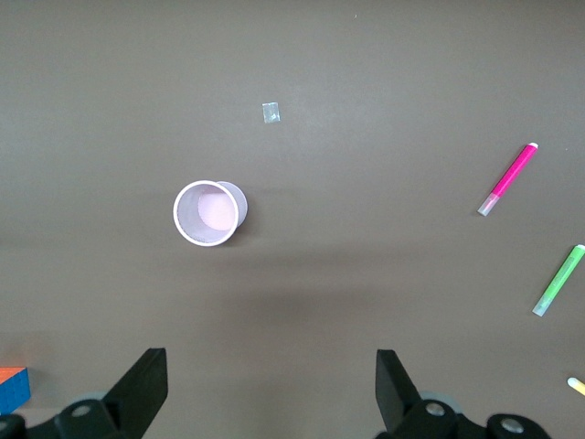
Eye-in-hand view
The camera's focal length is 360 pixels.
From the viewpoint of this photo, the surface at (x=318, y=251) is 58 cm away.
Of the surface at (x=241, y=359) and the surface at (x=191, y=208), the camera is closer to the surface at (x=191, y=208).
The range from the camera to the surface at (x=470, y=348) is 59 cm.
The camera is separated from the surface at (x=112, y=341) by 62 cm.
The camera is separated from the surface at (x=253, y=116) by 54 cm.
